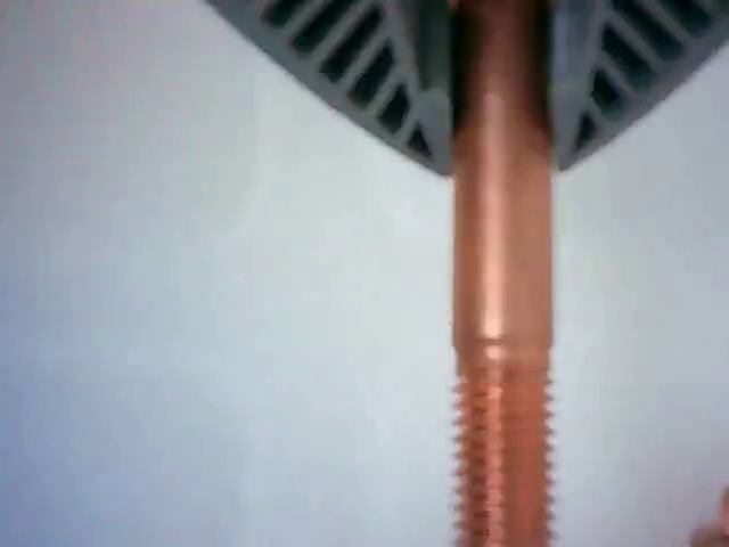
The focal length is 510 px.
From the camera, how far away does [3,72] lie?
17.6cm

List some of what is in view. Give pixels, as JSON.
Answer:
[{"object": "copper bolt", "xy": [502, 342]}]
